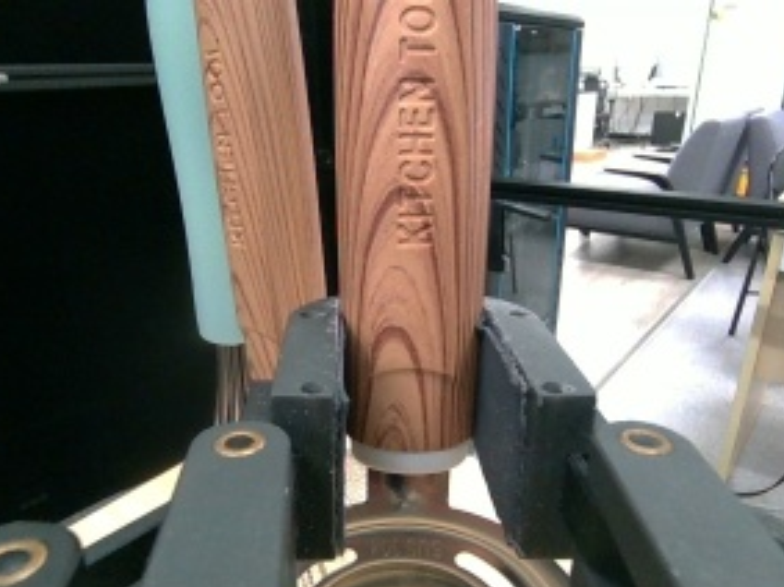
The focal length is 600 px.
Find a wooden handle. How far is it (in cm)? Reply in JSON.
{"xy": [416, 45], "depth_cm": 8.4}
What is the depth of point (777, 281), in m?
1.29
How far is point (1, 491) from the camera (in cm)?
107.4
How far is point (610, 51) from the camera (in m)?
4.41
